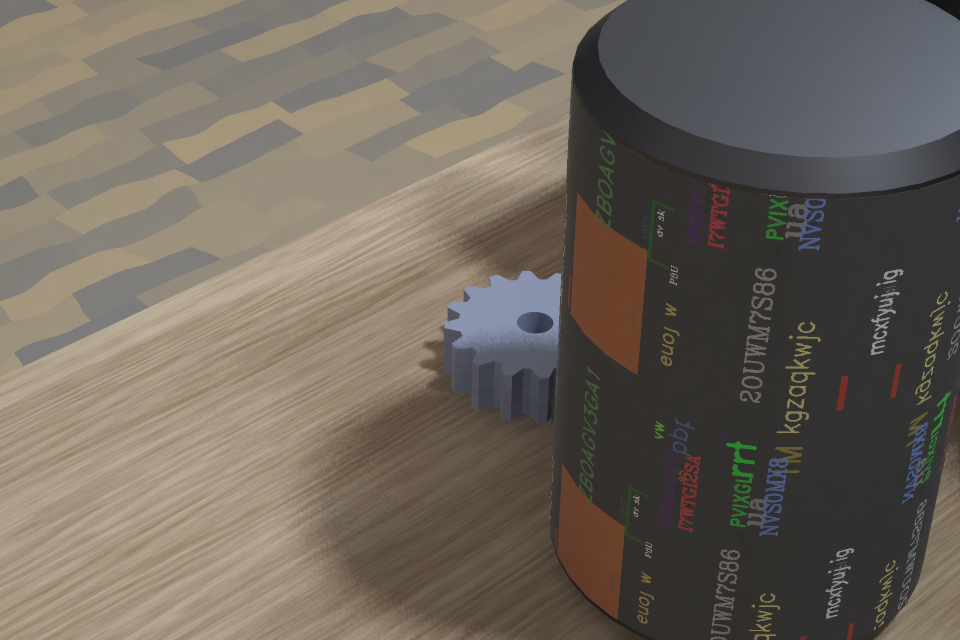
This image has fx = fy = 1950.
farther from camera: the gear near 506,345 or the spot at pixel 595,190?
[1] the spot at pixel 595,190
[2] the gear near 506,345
2

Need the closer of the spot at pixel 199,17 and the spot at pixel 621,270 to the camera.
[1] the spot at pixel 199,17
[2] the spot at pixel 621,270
2

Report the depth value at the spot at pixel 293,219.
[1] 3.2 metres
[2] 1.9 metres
2

